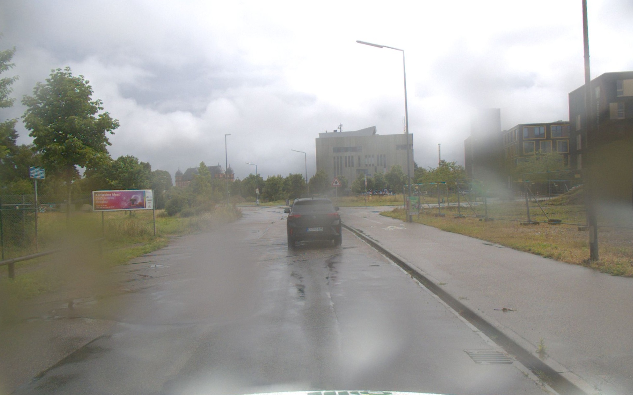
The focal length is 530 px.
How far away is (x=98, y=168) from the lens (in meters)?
23.8

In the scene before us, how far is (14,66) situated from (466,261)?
506 inches

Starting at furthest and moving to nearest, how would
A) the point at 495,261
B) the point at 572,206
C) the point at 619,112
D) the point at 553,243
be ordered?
the point at 619,112, the point at 572,206, the point at 553,243, the point at 495,261

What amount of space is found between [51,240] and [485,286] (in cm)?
1786

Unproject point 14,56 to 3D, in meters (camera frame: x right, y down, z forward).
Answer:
(-8.44, -3.63, 14.62)

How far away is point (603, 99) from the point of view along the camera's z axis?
247ft

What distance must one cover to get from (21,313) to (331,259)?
8995 mm

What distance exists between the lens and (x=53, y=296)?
31.9ft

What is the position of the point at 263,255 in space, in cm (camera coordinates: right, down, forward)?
(-165, 166, 1506)

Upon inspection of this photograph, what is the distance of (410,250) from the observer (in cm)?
1400

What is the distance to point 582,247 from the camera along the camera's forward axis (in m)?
12.5

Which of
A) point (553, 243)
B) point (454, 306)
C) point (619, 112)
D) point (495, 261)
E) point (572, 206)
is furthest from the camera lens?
point (619, 112)

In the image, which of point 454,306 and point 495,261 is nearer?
point 454,306

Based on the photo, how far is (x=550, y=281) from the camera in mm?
8550

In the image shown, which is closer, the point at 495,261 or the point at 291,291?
the point at 495,261

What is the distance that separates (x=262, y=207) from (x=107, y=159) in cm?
1183

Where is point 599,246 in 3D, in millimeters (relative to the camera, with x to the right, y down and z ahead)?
(6528, 1176, 12524)

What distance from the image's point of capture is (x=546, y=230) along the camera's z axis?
17871 mm

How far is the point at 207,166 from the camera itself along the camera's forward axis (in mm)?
56605

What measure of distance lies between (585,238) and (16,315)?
554 inches

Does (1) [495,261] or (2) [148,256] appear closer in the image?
(1) [495,261]

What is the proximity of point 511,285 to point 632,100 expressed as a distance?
78.3m

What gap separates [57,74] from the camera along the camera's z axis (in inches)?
886
